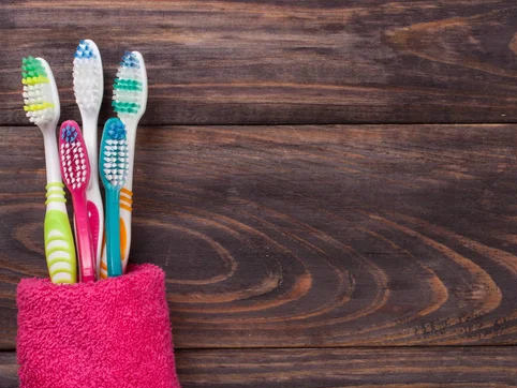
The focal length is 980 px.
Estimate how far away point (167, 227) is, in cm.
45.3
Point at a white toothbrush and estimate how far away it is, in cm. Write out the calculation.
Pixel: (90, 132)
Endpoints: (86, 40), (97, 271)
Apparent span = sqrt((97 - 86)**2 + (271 - 40)**2) = 231 px
Real span ~ 10.3 cm
Distance from the camera = focal length * real span / apparent span = 980 * 10.3 / 231 = 43.7 cm
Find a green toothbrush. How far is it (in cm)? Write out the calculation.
Pixel: (55, 200)
Endpoints: (35, 59), (65, 282)
Apparent span = sqrt((65 - 35)**2 + (282 - 59)**2) = 225 px
Real span ~ 9.9 cm
Distance from the camera = focal length * real span / apparent span = 980 * 9.9 / 225 = 43.1 cm
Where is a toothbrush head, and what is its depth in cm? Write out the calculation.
Pixel: (88, 77)
Endpoints: (86, 40), (89, 113)
Apparent span = sqrt((89 - 86)**2 + (113 - 40)**2) = 73 px
Real span ~ 3.2 cm
Distance from the camera = focal length * real span / apparent span = 980 * 3.2 / 73 = 43.0 cm
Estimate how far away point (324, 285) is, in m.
0.458
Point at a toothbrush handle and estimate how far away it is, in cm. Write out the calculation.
Pixel: (93, 184)
Endpoints: (89, 114), (98, 270)
Apparent span = sqrt((98 - 89)**2 + (270 - 114)**2) = 156 px
Real span ~ 6.9 cm
Distance from the camera = focal length * real span / apparent span = 980 * 6.9 / 156 = 43.3 cm
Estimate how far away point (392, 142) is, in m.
0.455
